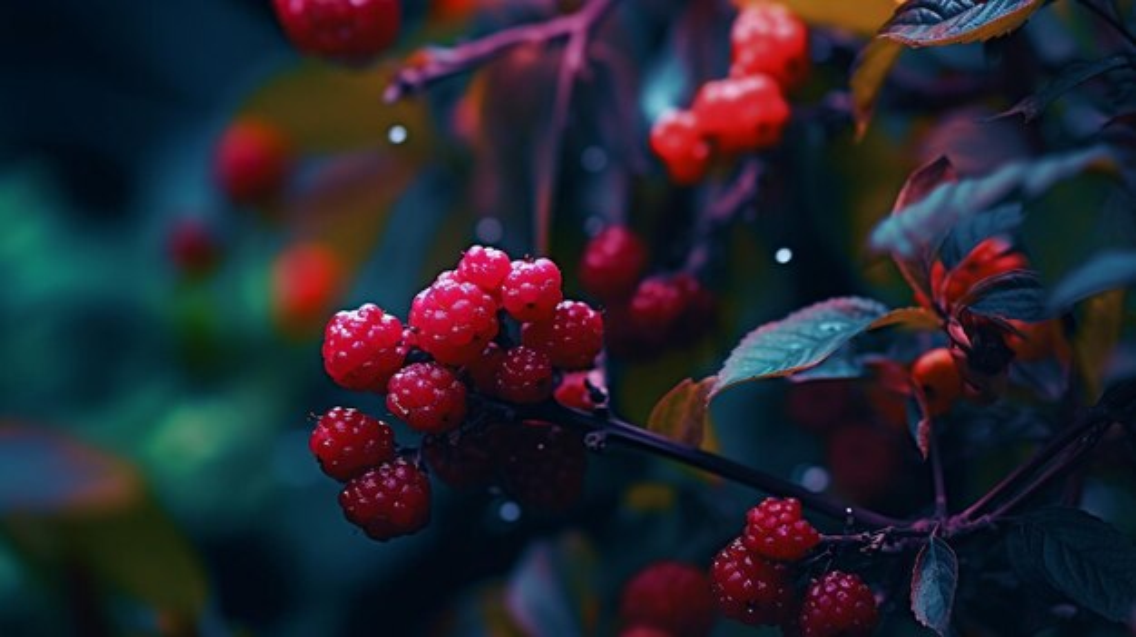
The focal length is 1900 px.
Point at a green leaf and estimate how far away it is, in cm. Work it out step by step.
Location: (977, 200)
Edges: (870, 245), (1106, 147)
Size in the image = sqrt((1106 - 870)^2 + (245 - 147)^2) = 256 px
Physical size ≈ 3.5 cm
Depth = focal length * physical size / size in the image = 1900 * 3.5 / 256 = 26.0 cm
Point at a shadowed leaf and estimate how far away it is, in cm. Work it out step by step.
Location: (797, 340)
Edges: (714, 387), (879, 303)
Size in the image = sqrt((879 - 714)^2 + (387 - 303)^2) = 185 px
Physical size ≈ 3.0 cm
Depth = focal length * physical size / size in the image = 1900 * 3.0 / 185 = 30.8 cm
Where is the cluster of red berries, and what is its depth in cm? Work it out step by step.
Location: (447, 380)
Edges: (342, 496), (559, 296)
Size in the image = sqrt((559 - 342)^2 + (496 - 296)^2) = 295 px
Physical size ≈ 4.6 cm
Depth = focal length * physical size / size in the image = 1900 * 4.6 / 295 = 29.6 cm
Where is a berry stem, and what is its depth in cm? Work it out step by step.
Location: (701, 461)
Edges: (512, 407), (904, 523)
Size in the image = sqrt((904 - 512)^2 + (523 - 407)^2) = 409 px
Physical size ≈ 6.5 cm
Depth = focal length * physical size / size in the image = 1900 * 6.5 / 409 = 30.2 cm
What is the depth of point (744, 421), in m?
0.39
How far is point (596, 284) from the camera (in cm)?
37.7
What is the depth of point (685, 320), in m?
0.38
